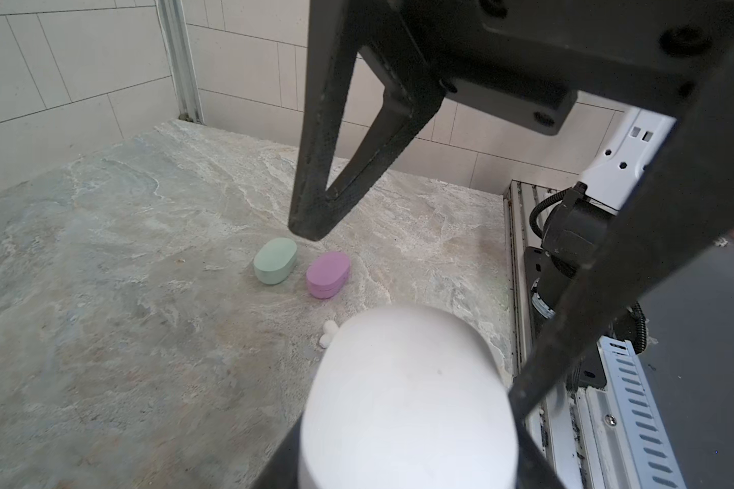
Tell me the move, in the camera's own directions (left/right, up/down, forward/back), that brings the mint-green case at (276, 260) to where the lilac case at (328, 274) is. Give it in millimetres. Right: 65 millimetres, down: 13 millimetres and back: 12 millimetres.
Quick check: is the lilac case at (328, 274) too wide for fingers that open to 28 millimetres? Yes.
